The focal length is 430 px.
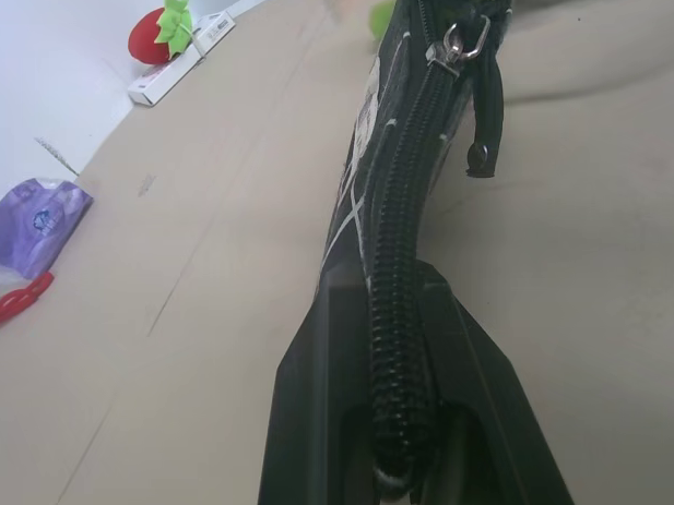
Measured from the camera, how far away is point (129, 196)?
1.469ft

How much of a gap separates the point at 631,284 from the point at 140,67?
0.779m

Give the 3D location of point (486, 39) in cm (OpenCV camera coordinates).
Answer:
(3.1, -4.5, 8.9)

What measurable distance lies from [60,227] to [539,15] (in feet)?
1.585

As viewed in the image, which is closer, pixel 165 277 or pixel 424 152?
pixel 424 152

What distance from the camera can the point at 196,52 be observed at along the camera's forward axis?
25.48 inches

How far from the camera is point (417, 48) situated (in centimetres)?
9.4

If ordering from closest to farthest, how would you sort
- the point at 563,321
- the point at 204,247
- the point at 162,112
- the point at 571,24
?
the point at 563,321
the point at 571,24
the point at 204,247
the point at 162,112

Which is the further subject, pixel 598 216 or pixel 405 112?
pixel 598 216

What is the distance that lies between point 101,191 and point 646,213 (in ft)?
1.798

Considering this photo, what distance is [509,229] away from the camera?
16.0cm

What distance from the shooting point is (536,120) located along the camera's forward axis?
186 mm

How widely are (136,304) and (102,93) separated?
1.672ft

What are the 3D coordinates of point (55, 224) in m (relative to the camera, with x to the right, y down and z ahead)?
(-0.305, -0.031, 0.460)

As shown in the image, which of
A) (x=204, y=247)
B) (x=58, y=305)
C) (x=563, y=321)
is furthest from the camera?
(x=58, y=305)

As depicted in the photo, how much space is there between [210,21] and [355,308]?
0.738m

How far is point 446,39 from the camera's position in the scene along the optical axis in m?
0.091

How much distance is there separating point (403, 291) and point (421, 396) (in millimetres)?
16

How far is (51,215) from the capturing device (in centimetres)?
46.2

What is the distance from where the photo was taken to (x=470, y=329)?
0.221ft

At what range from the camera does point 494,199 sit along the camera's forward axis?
0.172 m

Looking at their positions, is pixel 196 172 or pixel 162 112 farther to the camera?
pixel 162 112

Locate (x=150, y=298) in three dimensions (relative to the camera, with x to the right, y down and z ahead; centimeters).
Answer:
(-12.9, 3.2, 29.5)
